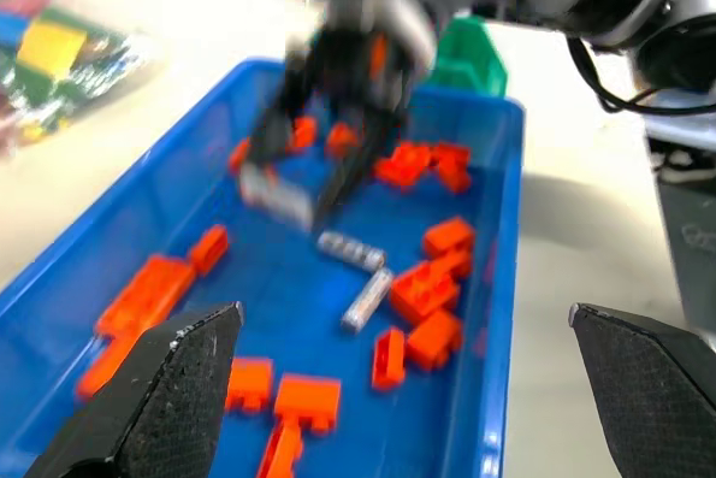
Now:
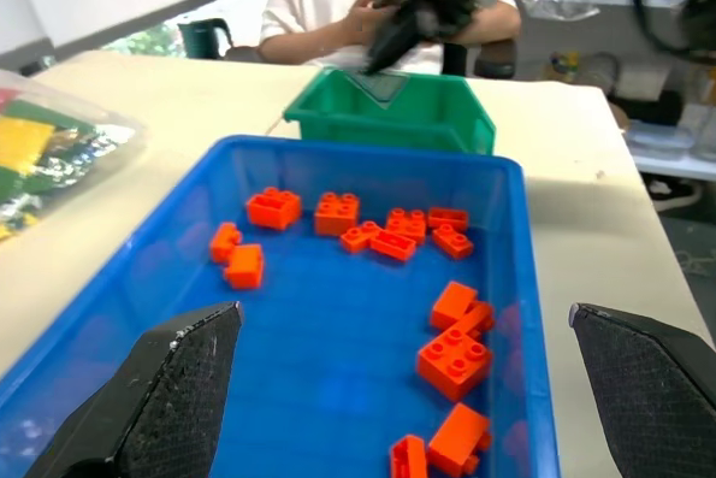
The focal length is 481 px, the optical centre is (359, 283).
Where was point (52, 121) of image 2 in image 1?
[84, 30]
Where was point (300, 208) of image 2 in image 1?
[313, 133]
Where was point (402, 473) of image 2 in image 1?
[382, 359]
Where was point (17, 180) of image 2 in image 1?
[52, 84]
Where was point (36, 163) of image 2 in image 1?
[70, 69]
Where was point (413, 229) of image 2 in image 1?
[417, 161]
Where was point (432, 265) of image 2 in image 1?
[431, 196]
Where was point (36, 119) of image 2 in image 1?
[70, 27]
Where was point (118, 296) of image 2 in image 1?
[146, 192]
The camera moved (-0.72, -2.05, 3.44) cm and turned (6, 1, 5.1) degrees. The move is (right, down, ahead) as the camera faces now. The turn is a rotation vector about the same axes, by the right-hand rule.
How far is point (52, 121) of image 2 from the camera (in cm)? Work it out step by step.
Same point in image 1: (84, 30)
Lens distortion: small
Without the rotation = (84, 30) rotated by (-6, -1, -5.1) degrees = (67, 113)
Parallax in x = 67 - 52 = 15 px
Pixels from centre = 67 - 359 = -292 px
Depth = (focal length * move right - pixels from centre * move ahead) / parallax = (481 * (-0.72) - (-292) * 3.44) / 15 = (-346.32 - (-1004.48)) / 15 = 658.16 / 15 = 43.9 cm
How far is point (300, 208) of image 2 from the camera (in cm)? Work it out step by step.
Same point in image 1: (313, 133)
Lens distortion: small
Without the rotation = (313, 133) rotated by (-6, -1, -5.1) degrees = (295, 191)
Parallax in y = 191 - 208 = -17 px
Pixels from centre = 191 - 283 = -92 px
Depth = (focal length * move down - pixels from centre * move ahead) / parallax = (481 * (-2.05) - (-92) * 3.44) / (-17) = (-986.05 - (-316.48)) / (-17) = -669.57 / (-17) = 39.4 cm
